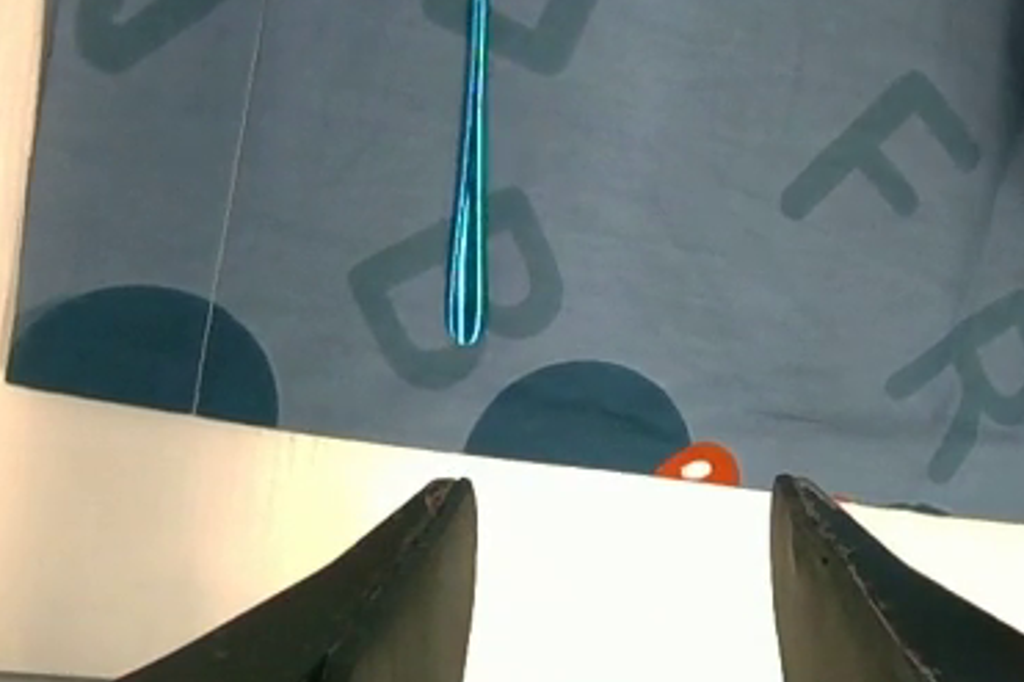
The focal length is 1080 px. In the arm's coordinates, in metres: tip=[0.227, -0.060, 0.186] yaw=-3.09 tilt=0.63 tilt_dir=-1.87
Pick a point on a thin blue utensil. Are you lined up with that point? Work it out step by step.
Thin blue utensil: at (467, 260)
Where the gripper would land if lowered vertically: (480, 266)
Error right in the image ~ -0.004 m
Error up in the image ~ 0.002 m
Image right, in the arm's axes = (cos(yaw), sin(yaw)) = (cos(-3.09), sin(-3.09)) = (-0.999, -0.052)
Image up, in the arm's axes = (-sin(yaw), cos(yaw)) = (0.052, -0.999)
Move = error right * image right + error up * image up = -0.004 * (-0.999, -0.052) + 0.002 * (0.052, -0.999) = (0.004, -0.002) m
Target = tip + move = (0.227, -0.060) + (0.004, -0.002) = (0.231, -0.062) m
Distance to move = sqrt(0.004**2 + (-0.002)**2) = 0.004 m
Lined up (within 0.02 m)? 0.004 < 0.02, so yes
